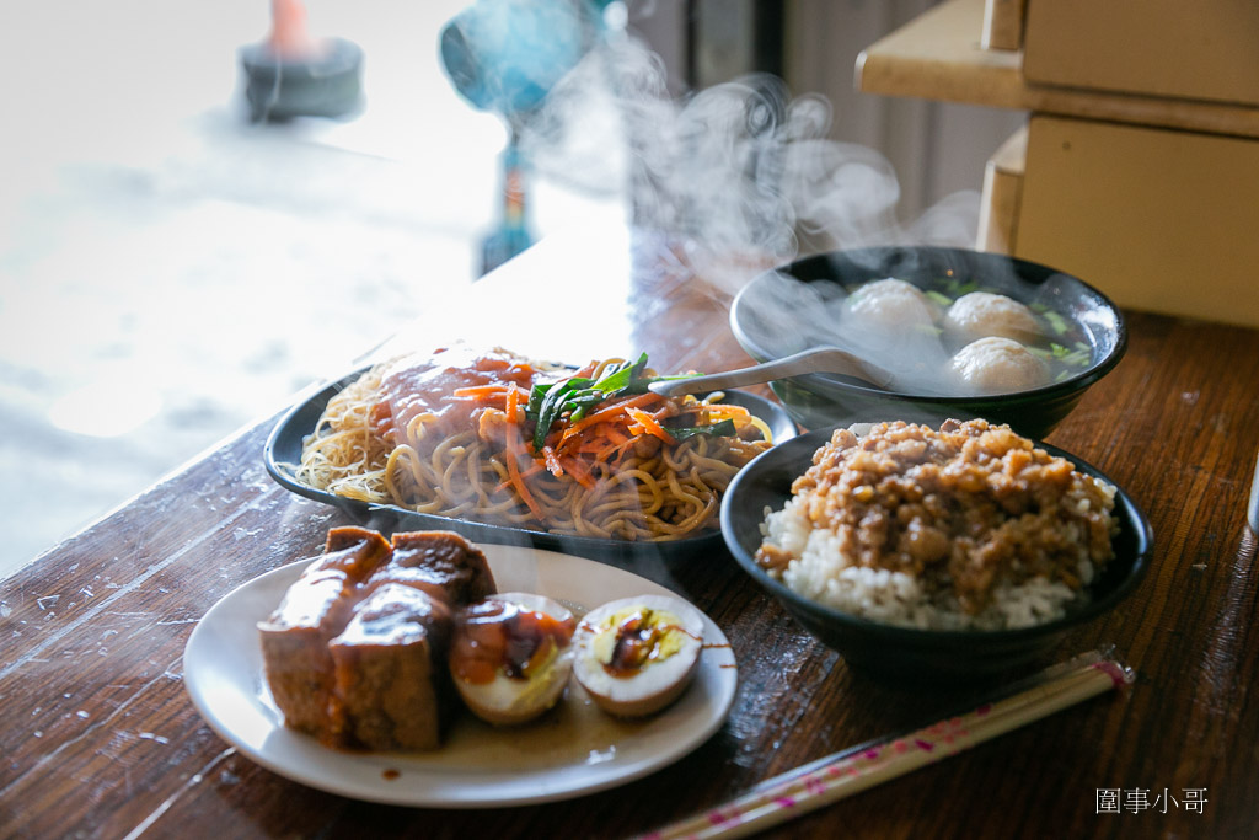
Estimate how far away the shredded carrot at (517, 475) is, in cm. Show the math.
Endpoints: (509, 421), (538, 520)
Physical size ≈ 4.8 cm
Size in the image = sqrt((538 - 509)^2 + (520 - 421)^2) = 103 px
Focal length ≈ 1670 px
Distance = focal length * physical size / size in the image = 1670 * 4.8 / 103 = 77.8 cm
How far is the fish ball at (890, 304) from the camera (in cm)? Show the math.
Endpoints: (845, 305), (934, 311)
Physical size ≈ 4.4 cm
Size in the image = sqrt((934 - 845)^2 + (311 - 305)^2) = 89 px
Distance = focal length * physical size / size in the image = 1670 * 4.4 / 89 = 82.6 cm
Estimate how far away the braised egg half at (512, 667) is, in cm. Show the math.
Endpoints: (512, 592), (512, 725)
Physical size ≈ 5.0 cm
Size in the image = 725 - 592 = 133 px
Distance = focal length * physical size / size in the image = 1670 * 5.0 / 133 = 62.8 cm
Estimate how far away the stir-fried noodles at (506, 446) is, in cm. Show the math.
Endpoints: (326, 402), (756, 455)
Physical size ≈ 20.4 cm
Size in the image = sqrt((756 - 326)^2 + (455 - 402)^2) = 433 px
Distance = focal length * physical size / size in the image = 1670 * 20.4 / 433 = 78.7 cm
